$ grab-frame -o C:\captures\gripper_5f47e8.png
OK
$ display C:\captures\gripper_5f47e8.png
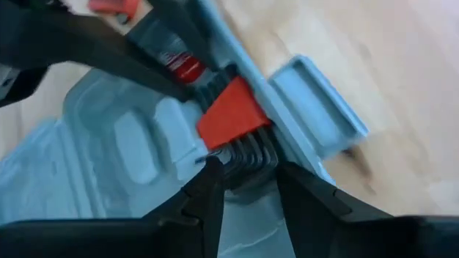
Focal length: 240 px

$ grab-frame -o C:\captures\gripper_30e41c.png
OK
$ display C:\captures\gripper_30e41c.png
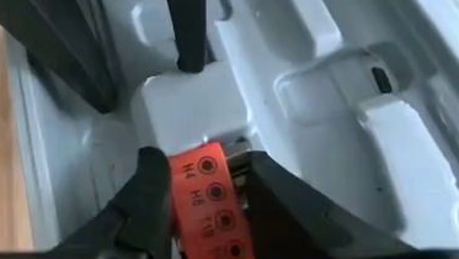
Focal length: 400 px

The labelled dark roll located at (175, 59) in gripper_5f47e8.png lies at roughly 140 mm from the camera.
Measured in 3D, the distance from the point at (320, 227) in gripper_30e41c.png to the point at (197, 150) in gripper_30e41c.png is 40 mm.
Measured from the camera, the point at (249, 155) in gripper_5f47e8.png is 117 mm away.
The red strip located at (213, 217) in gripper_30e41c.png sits 96 mm from the camera.
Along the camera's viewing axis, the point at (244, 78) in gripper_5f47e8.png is 120 mm out.
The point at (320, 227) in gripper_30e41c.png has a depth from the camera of 69 mm.
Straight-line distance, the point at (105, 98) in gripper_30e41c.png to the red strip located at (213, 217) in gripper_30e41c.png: 44 mm.
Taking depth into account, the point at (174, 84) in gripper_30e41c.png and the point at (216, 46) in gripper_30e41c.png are 18 mm apart.
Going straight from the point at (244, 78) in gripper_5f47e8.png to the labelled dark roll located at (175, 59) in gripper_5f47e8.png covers 47 mm.
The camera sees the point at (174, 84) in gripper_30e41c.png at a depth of 105 mm.
